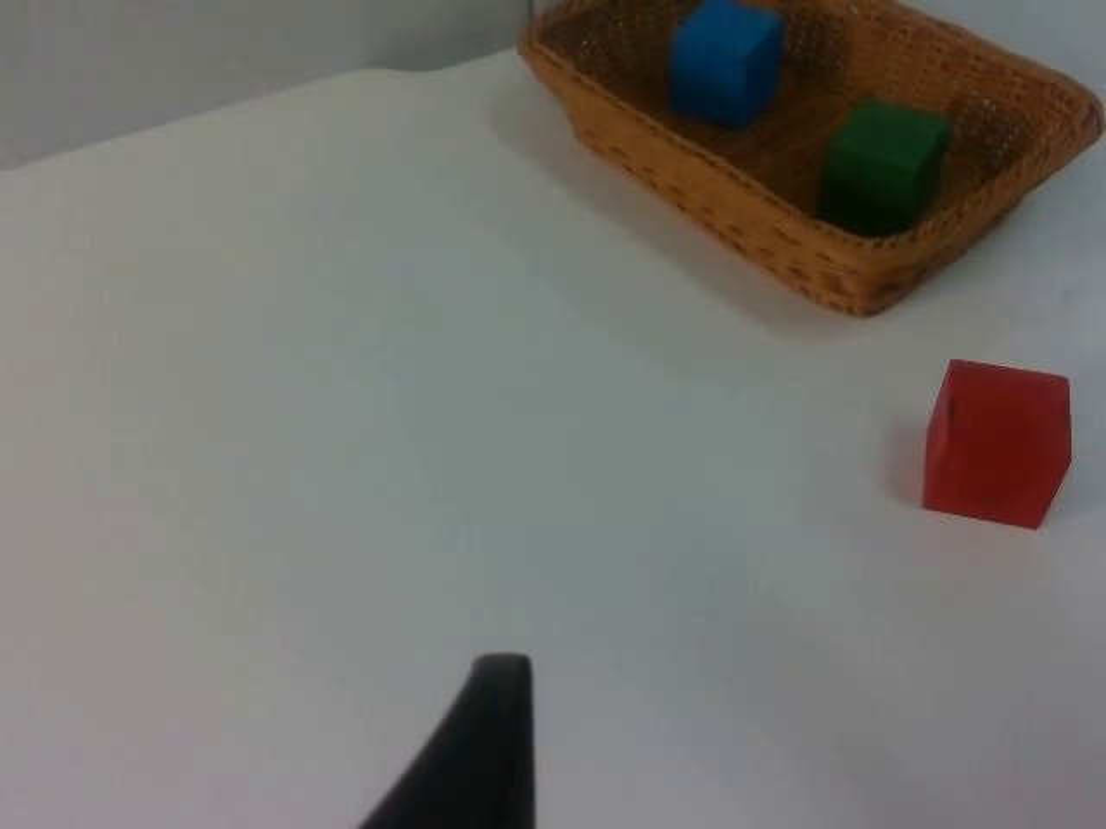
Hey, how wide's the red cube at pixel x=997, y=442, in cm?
6.2
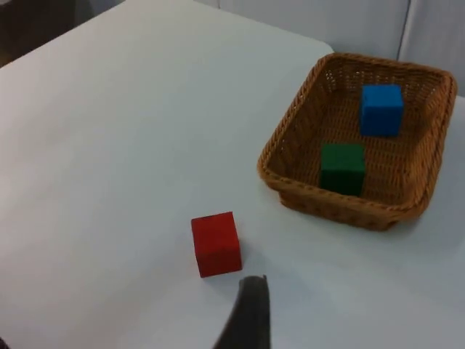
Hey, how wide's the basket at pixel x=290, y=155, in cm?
19.6
